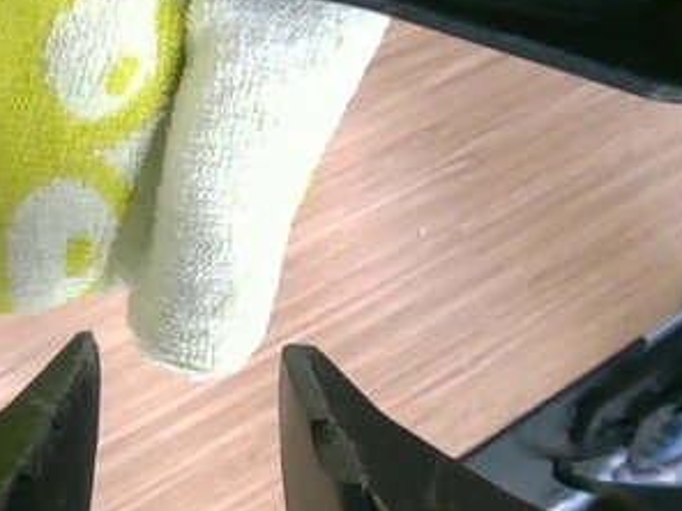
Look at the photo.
<question>Please estimate how far the surface at (201,127) lies from the surface at (567,279). I need it in mm. No need to be exact.</question>
<answer>226 mm</answer>
<question>Please estimate how far the surface at (501,378) lies from the surface at (42,505). I need it in mm. No need to be exact.</question>
<answer>294 mm</answer>
<question>Please estimate how far the surface at (95,63) lies from the surface at (392,489). I need it in mm. No need to be exact.</question>
<answer>83 mm</answer>
<question>depth from camera for the surface at (201,127)
I need it in mm. No need to be exact.</question>
<answer>154 mm</answer>
<question>Let me know whether the surface at (54,21) is farther from the camera than 90 mm. Return a boolean.</question>
<answer>true</answer>
<question>I'd like the distance from the camera to the surface at (501,378). I need it in mm. No need to be exact.</question>
<answer>363 mm</answer>
<question>How much further from the camera does the surface at (567,279) appear to be than the surface at (392,489) (mm)? No need to be exact.</question>
<answer>265 mm</answer>
